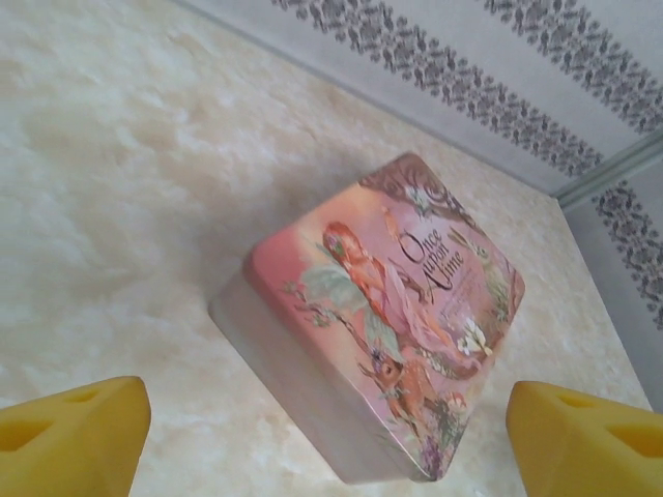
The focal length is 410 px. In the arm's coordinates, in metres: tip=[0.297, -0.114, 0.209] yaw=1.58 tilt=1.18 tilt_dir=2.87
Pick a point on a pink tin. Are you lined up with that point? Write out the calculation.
Pink tin: pixel (369, 313)
Spot straight below the gripper: (132, 486)
Gap right in the image: about 0.102 m
Gap up in the image: about 0.099 m
Image right, in the arm's axes = (cos(yaw), sin(yaw)) = (cos(1.58), sin(1.58)) = (-0.009, 1.000)
Image up, in the arm's axes = (-sin(yaw), cos(yaw)) = (-1.000, -0.009)
Move = gap right * image right + gap up * image up = 0.102 * (-0.009, 1.000) + 0.099 * (-1.000, -0.009) = (-0.100, 0.101) m
Target = tip + move = (0.297, -0.114) + (-0.100, 0.101) = (0.197, -0.013) m
Distance to move = sqrt((-0.100)^2 + 0.101^2) = 0.142 m
Lined up (within 0.02 m)? 0.142 >= 0.02, so no
